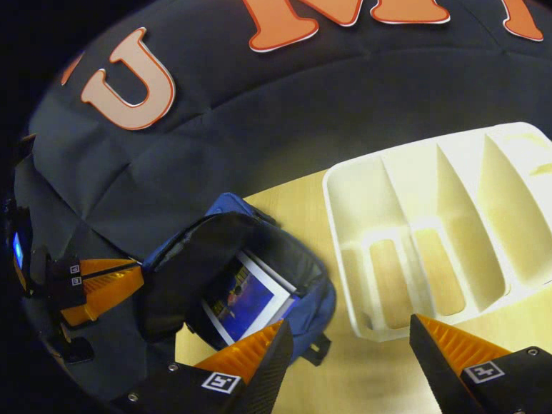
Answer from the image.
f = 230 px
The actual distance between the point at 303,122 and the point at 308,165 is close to 12.7 centimetres.
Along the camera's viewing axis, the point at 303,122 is 42.4 centimetres out.
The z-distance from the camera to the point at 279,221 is 54.1 centimetres.
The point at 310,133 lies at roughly 44.4 centimetres from the camera.
